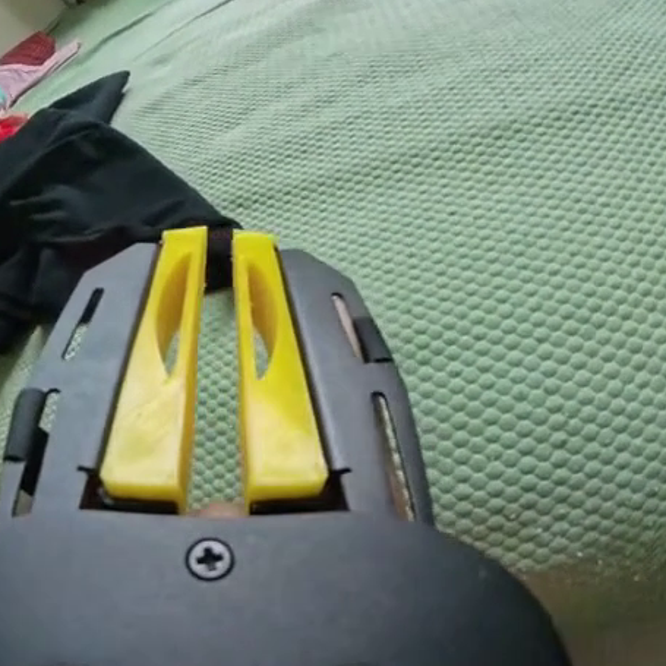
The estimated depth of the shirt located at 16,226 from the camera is 27.1 cm.
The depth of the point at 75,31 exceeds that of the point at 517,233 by 68.4 cm.
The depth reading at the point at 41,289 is 27.1 cm.
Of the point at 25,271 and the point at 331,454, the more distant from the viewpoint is the point at 25,271.
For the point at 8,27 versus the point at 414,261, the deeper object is the point at 8,27.
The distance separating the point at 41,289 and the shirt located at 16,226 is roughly 6.8 cm.
